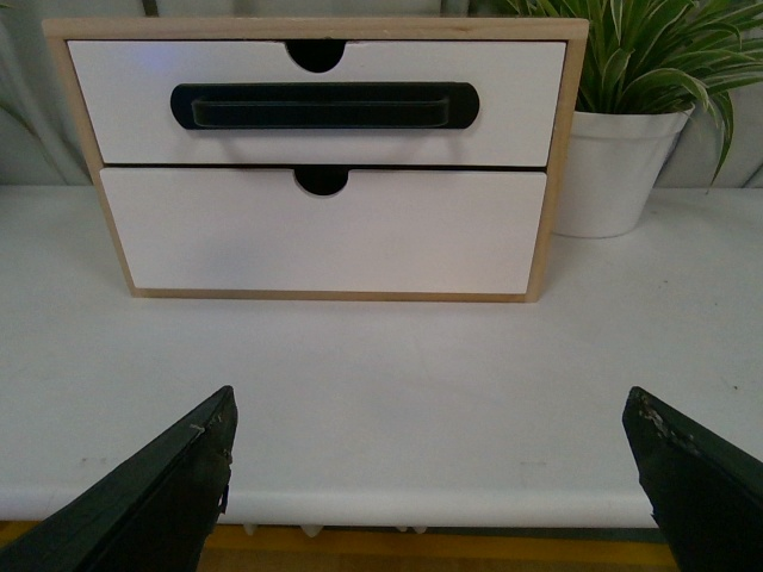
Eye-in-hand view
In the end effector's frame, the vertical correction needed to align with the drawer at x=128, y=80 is 3.5 centimeters up.
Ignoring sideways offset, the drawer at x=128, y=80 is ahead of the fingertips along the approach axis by 26.3 centimeters.
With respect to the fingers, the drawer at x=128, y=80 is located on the left.
